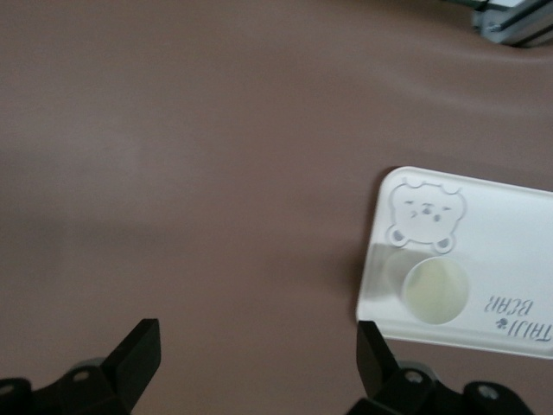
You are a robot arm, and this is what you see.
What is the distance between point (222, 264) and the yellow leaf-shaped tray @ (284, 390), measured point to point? I don't see the yellow leaf-shaped tray anywhere in the frame.
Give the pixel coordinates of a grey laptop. I don't see the grey laptop anywhere in the frame.
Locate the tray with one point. (510, 242)
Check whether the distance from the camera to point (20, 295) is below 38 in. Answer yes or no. yes
